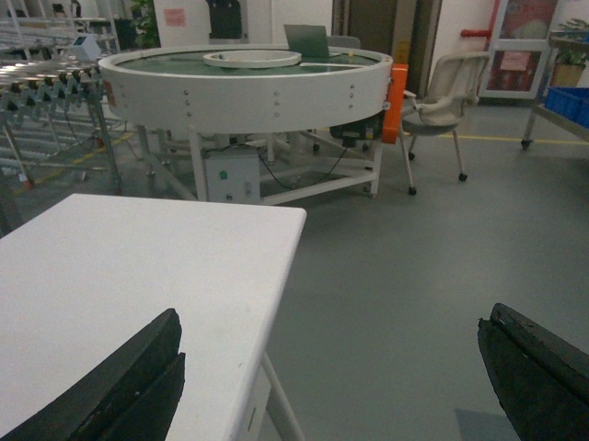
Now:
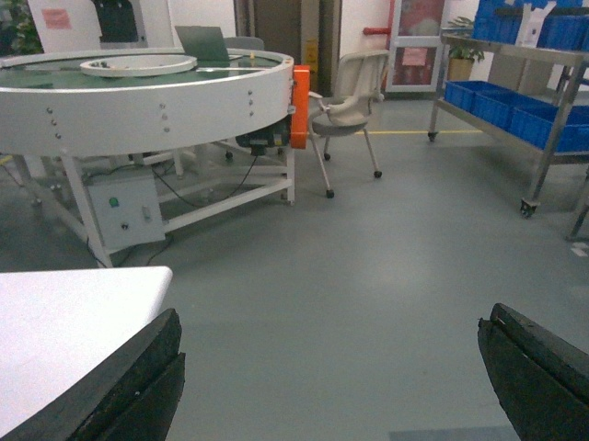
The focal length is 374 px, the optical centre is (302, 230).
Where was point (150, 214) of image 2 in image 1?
[251, 189]
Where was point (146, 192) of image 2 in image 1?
[251, 169]
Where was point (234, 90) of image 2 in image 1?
[338, 83]
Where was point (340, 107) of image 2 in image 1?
[433, 106]
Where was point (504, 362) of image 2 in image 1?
on the gripper
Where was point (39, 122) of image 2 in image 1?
[176, 102]
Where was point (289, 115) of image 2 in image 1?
[383, 110]
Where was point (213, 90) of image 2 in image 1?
[321, 82]
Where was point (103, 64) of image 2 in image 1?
[220, 57]
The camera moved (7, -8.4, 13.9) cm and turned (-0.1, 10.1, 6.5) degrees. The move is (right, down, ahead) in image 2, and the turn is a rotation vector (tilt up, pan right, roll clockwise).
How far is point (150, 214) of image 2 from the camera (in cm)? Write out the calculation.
Match in image 1: (251, 189)
Lens distortion: small
Without the rotation = (251, 189) rotated by (0.1, -10.1, -6.5) degrees = (177, 197)
Shift in x = 177 − 150 = 27 px
Pixels from centre = 177 − 302 = -125 px
Depth = (focal length × move right − pixels from centre × move ahead) / shift = (374 × 7 − (-125) × 13.9) / 27 = (2618 − (-1737.5)) / 27 = 4355.5 / 27 = 161.3 cm
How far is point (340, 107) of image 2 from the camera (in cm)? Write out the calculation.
Match in image 1: (433, 106)
Lens distortion: small
Without the rotation = (433, 106) rotated by (0.1, -10.1, -6.5) degrees = (349, 101)
Shift in x = 349 − 340 = 9 px, too small to triangulate
Depth ≈ 219.1 cm
